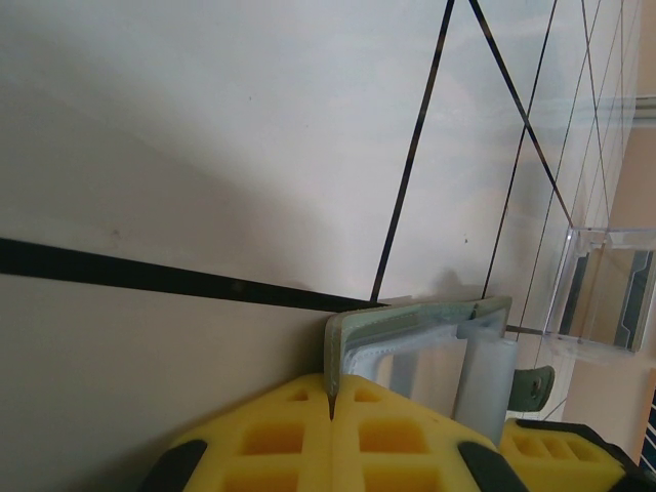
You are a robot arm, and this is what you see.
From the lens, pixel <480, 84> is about 0.14 meters away.
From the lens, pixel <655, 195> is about 0.70 meters away.
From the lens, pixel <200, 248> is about 0.06 meters away.
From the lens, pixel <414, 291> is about 0.13 meters away.
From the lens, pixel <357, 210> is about 0.10 meters away.
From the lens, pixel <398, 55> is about 0.10 meters away.
